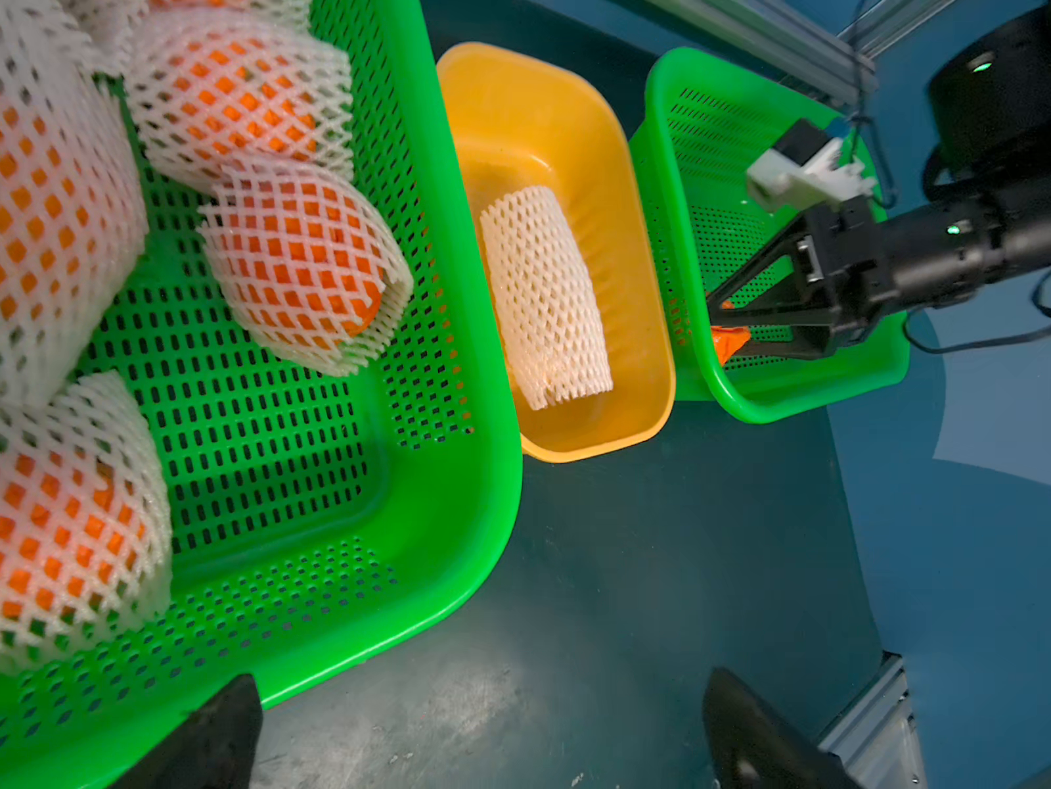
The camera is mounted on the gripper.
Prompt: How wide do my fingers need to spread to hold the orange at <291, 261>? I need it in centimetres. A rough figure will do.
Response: Probably around 7 centimetres.

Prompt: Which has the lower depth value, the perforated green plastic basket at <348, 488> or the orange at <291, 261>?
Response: The closer one is the orange.

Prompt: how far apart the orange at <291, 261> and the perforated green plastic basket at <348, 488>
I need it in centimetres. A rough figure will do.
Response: Somewhere around 12 centimetres.

